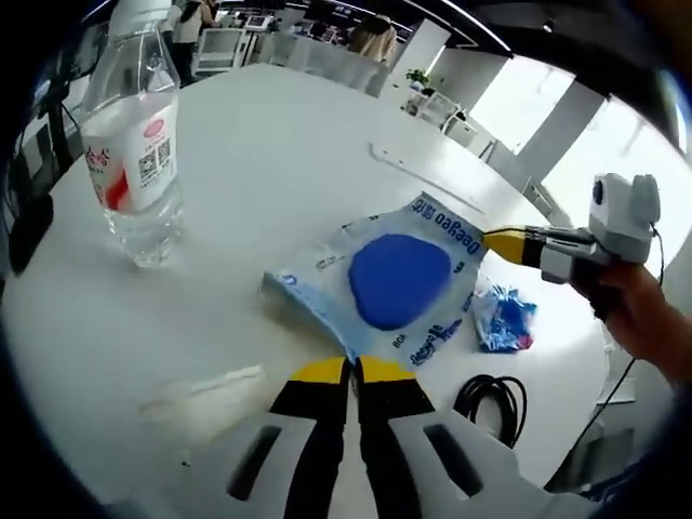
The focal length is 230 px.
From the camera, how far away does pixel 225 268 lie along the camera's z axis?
0.147 m

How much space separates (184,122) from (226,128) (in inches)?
2.95

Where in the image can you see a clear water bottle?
(135, 151)

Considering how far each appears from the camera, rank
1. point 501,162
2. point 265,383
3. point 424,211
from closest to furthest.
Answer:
1. point 265,383
2. point 424,211
3. point 501,162

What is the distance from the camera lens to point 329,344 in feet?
0.490

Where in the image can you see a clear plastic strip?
(205,391)

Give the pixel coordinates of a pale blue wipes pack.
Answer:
[378,283]

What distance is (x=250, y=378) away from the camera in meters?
0.114

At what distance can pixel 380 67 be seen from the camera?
2.363ft

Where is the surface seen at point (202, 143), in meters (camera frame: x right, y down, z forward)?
(-0.185, -0.142, 0.211)

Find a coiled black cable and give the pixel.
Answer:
[492,402]

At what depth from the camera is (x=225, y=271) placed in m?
0.146

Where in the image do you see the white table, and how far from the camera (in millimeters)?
(270, 141), 265 millimeters

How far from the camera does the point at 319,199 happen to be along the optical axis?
0.760ft

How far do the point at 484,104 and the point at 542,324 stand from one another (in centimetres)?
435.5

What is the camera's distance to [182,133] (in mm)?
206

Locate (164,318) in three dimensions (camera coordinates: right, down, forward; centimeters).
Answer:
(-12.2, 3.9, 10.7)

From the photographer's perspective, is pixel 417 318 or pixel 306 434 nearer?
pixel 306 434

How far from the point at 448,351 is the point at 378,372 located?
0.128 m

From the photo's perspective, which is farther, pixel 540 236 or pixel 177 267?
pixel 540 236

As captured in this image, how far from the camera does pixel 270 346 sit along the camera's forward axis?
0.132 metres

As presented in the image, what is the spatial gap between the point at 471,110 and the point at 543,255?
4.550 m
